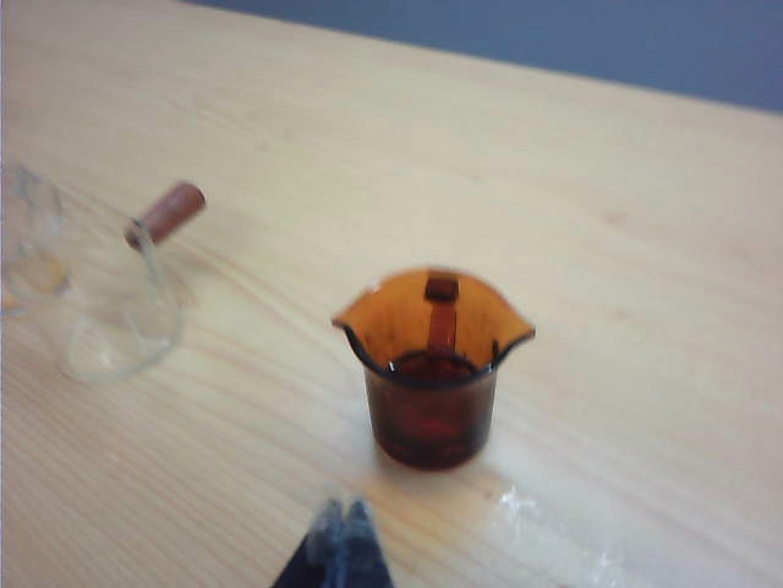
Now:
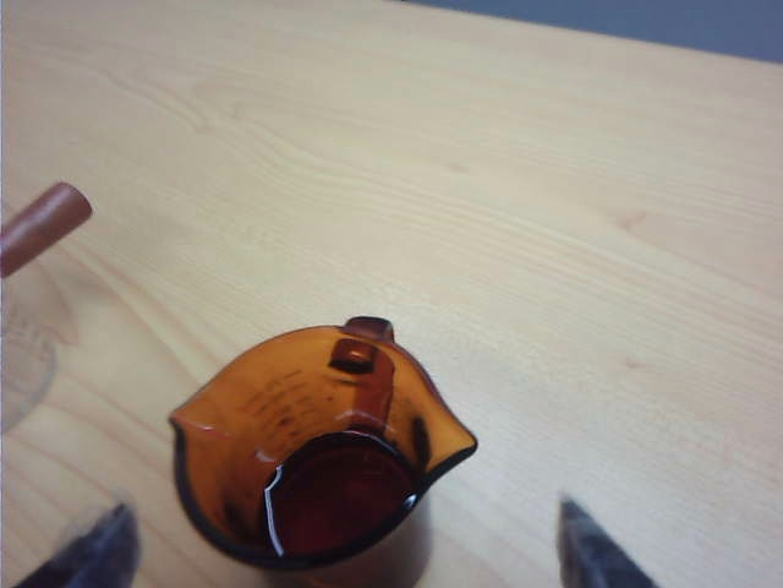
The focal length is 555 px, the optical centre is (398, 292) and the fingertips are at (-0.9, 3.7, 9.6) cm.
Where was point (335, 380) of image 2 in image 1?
[426, 308]
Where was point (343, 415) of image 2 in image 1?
[428, 336]
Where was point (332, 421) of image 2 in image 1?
[420, 340]
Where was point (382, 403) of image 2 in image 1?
[456, 326]
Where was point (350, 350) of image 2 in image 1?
[439, 284]
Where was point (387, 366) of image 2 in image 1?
[465, 294]
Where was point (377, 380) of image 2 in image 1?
[455, 307]
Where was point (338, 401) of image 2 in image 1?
[426, 324]
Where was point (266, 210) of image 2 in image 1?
[327, 208]
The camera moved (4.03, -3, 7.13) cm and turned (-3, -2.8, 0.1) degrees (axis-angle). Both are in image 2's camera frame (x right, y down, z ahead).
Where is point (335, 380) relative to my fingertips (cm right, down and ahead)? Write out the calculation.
In image 1: (426, 308)
Lens distortion: small
Corrected for the turn = (426, 308) rotated by (3, 2.8, -0.1) degrees = (453, 279)
Shift in x = 453 - 335 = 118 px
Pixels from centre = 453 - 398 = 55 px
Depth = (focal length * move right - pixels from centre * move ahead) / shift = (555 * 4.03 - 55 * 7.13) / 118 = (2236.65 - 392.15) / 118 = 1844.5 / 118 = 15.6 cm
Right of the camera = (x - centre x) * depth / focal length = (335 - 398) * 15.6 / 555 = -1.8 cm
Down from the camera = (y - centre y) * depth / focal length = (380 - 292) * 15.6 / 555 = 2.5 cm
Offset = (right, down, depth) - fingertips = (-1.8, 2.5, 15.6) - (-0.9, 3.7, 9.6) = (-0.9, -1.2, 6.0) cm
Between the fingers? no
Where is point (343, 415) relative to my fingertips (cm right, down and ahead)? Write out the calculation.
In image 1: (428, 336)
Lens distortion: small
Corrected for the turn = (428, 336) rotated by (3, 2.8, -0.1) degrees = (455, 307)
Shift in x = 455 - 343 = 112 px
Pixels from centre = 455 - 398 = 57 px
Depth = (focal length * move right - pixels from centre * move ahead) / shift = (555 * 4.03 - 57 * 7.13) / 112 = (2236.65 - 406.41) / 112 = 1830.24 / 112 = 16.3 cm
Right of the camera = (x - centre x) * depth / focal length = (343 - 398) * 16.3 / 555 = -1.6 cm
Down from the camera = (y - centre y) * depth / focal length = (415 - 292) * 16.3 / 555 = 3.6 cm
Offset = (right, down, depth) - fingertips = (-1.6, 3.6, 16.3) - (-0.9, 3.7, 9.6) = (-0.7, -0.1, 6.7) cm
Between the fingers? no
